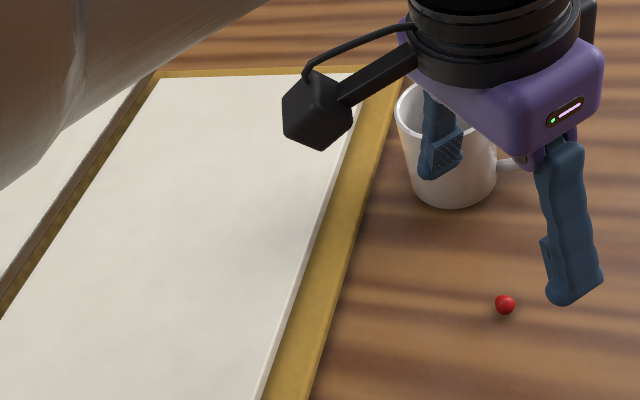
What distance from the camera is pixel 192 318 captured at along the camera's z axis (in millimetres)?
460

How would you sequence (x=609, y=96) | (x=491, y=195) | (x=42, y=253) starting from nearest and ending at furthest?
(x=491, y=195)
(x=609, y=96)
(x=42, y=253)

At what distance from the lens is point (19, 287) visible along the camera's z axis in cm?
54.8

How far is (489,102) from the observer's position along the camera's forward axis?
0.24 metres

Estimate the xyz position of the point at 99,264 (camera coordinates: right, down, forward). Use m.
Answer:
(-0.194, 0.057, 0.524)

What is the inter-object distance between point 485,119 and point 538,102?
0.03 metres

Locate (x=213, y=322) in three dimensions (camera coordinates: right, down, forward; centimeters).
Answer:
(-8.1, 9.3, 45.3)

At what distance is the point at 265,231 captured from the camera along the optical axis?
0.50 meters

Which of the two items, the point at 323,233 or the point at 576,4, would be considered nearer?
the point at 576,4

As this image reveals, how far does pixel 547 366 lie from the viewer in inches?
15.40

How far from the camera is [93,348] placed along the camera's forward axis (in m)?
0.47

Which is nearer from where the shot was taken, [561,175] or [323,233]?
[561,175]

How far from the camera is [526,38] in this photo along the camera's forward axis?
0.727 feet

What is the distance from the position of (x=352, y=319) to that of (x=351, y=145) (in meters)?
0.18

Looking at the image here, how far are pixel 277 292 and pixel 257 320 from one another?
0.087 ft

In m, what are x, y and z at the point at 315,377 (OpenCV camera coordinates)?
(-0.003, 0.127, 0.428)

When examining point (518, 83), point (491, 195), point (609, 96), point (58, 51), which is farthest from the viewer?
point (609, 96)

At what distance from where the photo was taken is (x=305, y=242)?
1.576ft

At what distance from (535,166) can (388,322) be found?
217mm

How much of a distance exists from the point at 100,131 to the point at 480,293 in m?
0.45

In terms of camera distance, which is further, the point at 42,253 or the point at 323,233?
the point at 42,253

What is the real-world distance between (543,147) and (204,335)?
0.29 metres

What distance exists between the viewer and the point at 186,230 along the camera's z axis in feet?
1.72
